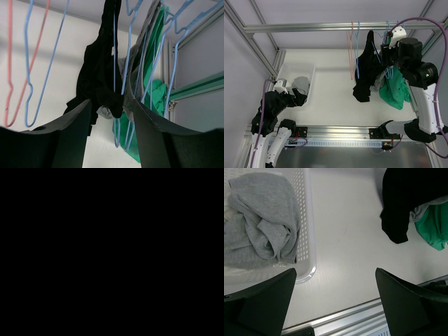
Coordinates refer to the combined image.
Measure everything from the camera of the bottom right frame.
Q1. How far is it from the fingertips to the shirt at (266, 220)?
Options: 19.4 cm | 32.3 cm
A1. 19.4 cm

